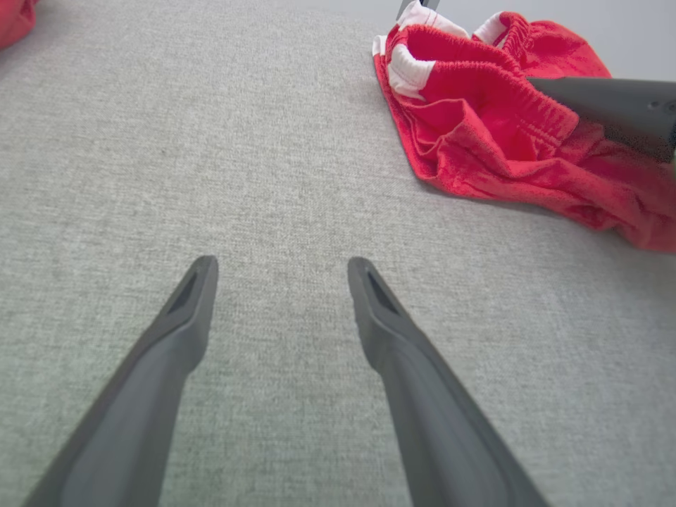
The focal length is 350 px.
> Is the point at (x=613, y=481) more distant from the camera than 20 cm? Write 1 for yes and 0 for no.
0
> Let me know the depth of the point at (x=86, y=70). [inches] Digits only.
6.4
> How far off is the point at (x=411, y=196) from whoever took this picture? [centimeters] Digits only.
16.6
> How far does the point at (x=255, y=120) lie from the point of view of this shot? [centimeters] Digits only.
17.1
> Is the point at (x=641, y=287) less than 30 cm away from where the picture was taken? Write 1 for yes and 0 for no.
1
